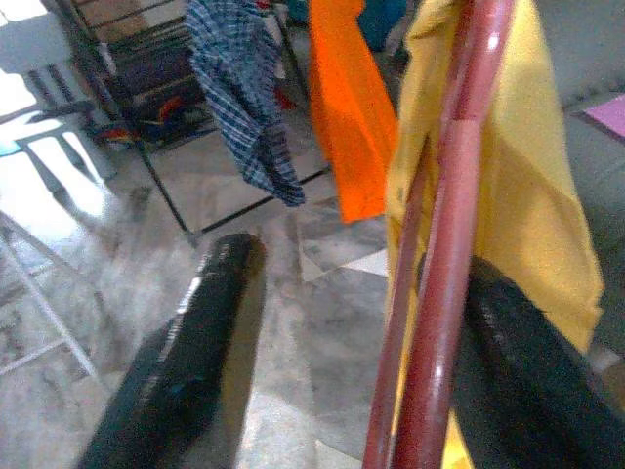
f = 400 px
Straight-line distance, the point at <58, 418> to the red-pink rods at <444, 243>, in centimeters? 115 cm.
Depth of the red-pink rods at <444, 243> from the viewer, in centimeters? 7 cm.
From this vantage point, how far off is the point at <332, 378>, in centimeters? 88 cm.
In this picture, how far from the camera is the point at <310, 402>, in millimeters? 852 mm.
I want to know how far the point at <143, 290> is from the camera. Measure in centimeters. 117 cm.
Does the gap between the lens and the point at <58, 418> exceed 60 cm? Yes.
